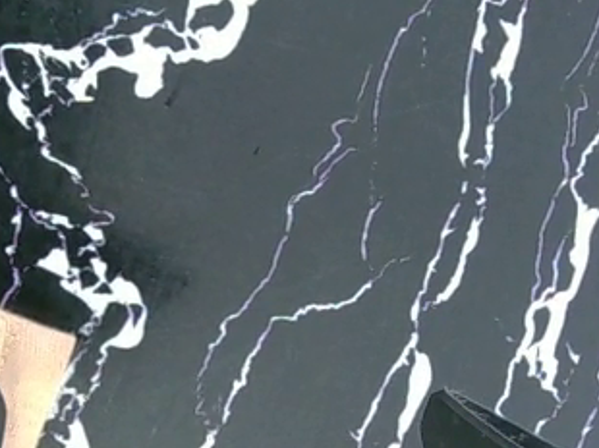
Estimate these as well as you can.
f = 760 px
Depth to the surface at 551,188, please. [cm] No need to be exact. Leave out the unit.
25
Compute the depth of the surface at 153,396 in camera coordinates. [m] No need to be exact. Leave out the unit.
0.18
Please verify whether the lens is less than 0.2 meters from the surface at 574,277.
No
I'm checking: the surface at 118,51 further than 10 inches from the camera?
No
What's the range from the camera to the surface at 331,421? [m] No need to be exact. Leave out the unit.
0.21
